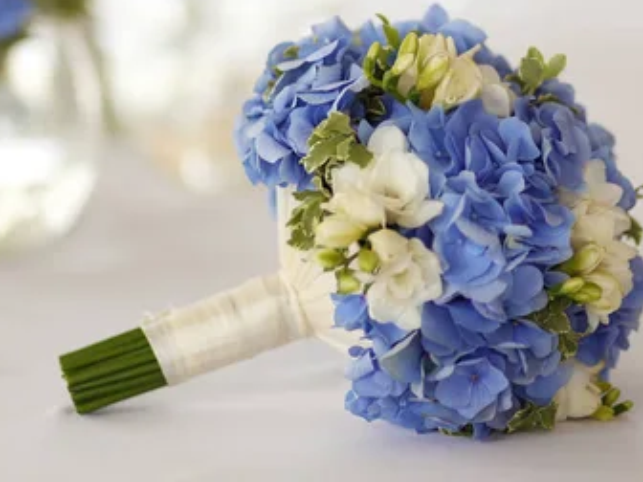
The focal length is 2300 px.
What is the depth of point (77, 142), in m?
1.464
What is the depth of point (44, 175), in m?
1.441
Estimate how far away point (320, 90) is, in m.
1.061
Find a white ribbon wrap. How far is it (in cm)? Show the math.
Pixel: (249, 314)
Edges: (157, 358), (333, 276)
Apparent span = sqrt((333 - 157)**2 + (358 - 276)**2) = 194 px
True span ~ 9.5 cm
Distance from the camera = focal length * true span / apparent span = 2300 * 9.5 / 194 = 112.6 cm
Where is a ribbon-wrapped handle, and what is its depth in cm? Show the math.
Pixel: (186, 343)
Edges: (69, 385), (299, 303)
Apparent span = sqrt((299 - 69)**2 + (385 - 303)**2) = 244 px
True span ~ 11.9 cm
Distance from the camera = focal length * true span / apparent span = 2300 * 11.9 / 244 = 112.2 cm
